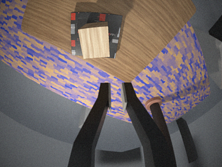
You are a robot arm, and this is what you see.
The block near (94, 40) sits 10.0 centimeters from the gripper's fingertips.
